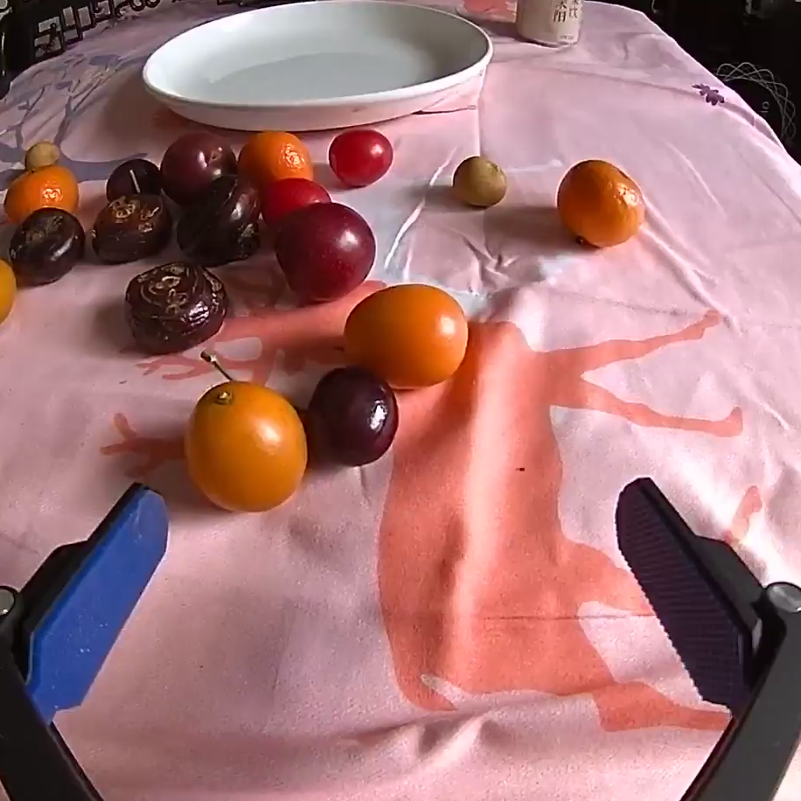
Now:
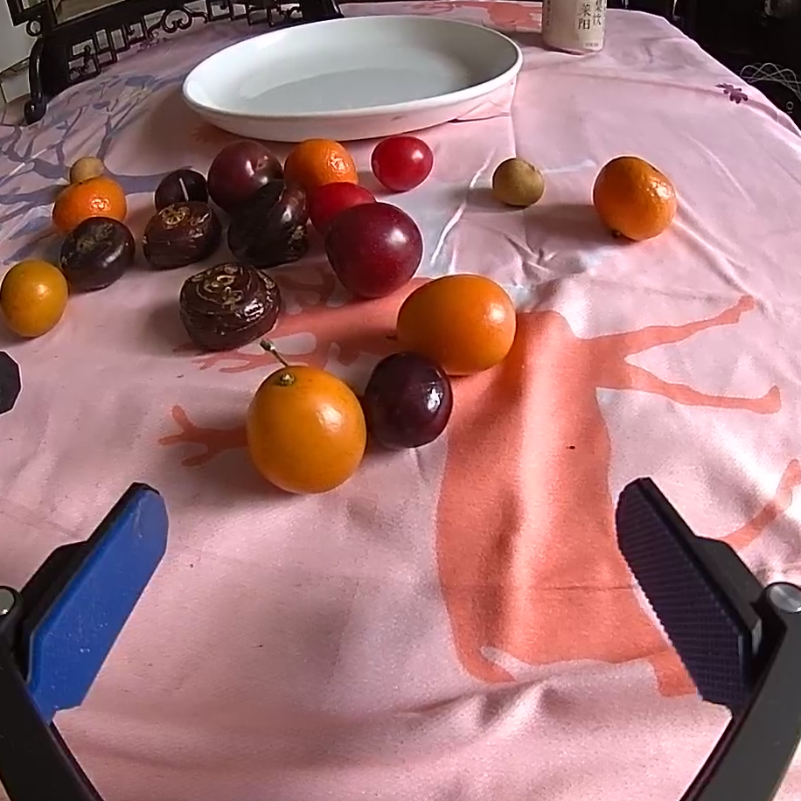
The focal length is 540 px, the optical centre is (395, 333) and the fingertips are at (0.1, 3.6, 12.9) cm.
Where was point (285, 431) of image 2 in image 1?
[224, 448]
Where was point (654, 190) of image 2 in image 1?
[621, 197]
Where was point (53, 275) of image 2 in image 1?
[1, 270]
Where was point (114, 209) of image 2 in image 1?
[65, 199]
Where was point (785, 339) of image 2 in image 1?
[751, 359]
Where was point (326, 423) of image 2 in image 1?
[265, 442]
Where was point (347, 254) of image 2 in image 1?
[296, 256]
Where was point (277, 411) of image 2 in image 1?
[216, 428]
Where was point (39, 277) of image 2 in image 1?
out of view
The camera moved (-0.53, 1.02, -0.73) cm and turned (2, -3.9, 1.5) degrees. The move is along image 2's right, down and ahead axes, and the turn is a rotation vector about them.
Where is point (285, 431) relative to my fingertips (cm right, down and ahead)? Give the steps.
Same point in image 1: (224, 448)
Lens distortion: too large to triangulate
Depth by eye ≈ 14.1 cm
Right of the camera = (x - centre x) * depth / focal length = (285 - 395) * 14.1 / 540 = -2.9 cm
Down from the camera = (y - centre y) * depth / focal length = (431 - 333) * 14.1 / 540 = 2.6 cm
Offset = (right, down, depth) - fingertips = (-2.9, 2.6, 14.1) - (0.1, 3.6, 12.9) = (-3.0, -1.0, 1.2) cm
Would the fingertips close on that exact spot? maybe
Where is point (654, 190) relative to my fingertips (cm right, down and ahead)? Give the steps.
Same point in image 1: (621, 197)
Lens distortion: too large to triangulate
Depth by eye ≈ 21.7 cm
Right of the camera ≈ 11.6 cm
Down from the camera ≈ -6.4 cm
Offset = (right, down, depth) - fingertips = (11.6, -6.4, 21.7) - (0.1, 3.6, 12.9) = (11.5, -10.0, 8.8) cm
Would the fingertips close on that exact spot? no
